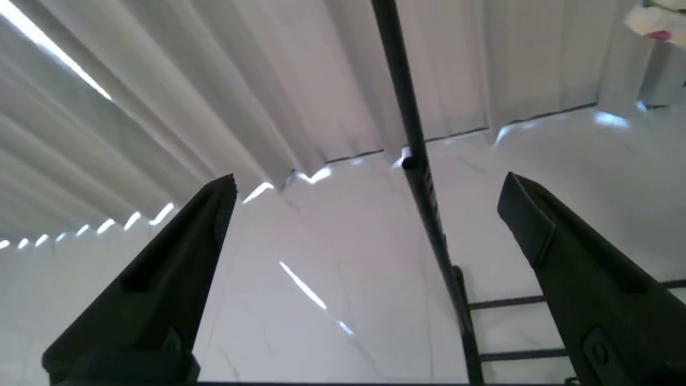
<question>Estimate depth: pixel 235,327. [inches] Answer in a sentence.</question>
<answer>Pixel 235,327 is at a depth of 49.2 in.</answer>
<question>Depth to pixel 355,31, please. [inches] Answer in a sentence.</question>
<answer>The depth of pixel 355,31 is 42.2 in.</answer>
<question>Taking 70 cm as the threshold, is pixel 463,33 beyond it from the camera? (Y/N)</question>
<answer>Y</answer>
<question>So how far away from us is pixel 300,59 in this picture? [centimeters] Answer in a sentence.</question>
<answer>The estimated depth of pixel 300,59 from the camera is 115.6 cm.</answer>
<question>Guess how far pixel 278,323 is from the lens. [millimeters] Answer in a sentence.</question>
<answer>The z-distance from the camera to pixel 278,323 is 1201 mm.</answer>
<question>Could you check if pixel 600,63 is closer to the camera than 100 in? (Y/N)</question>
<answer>Y</answer>
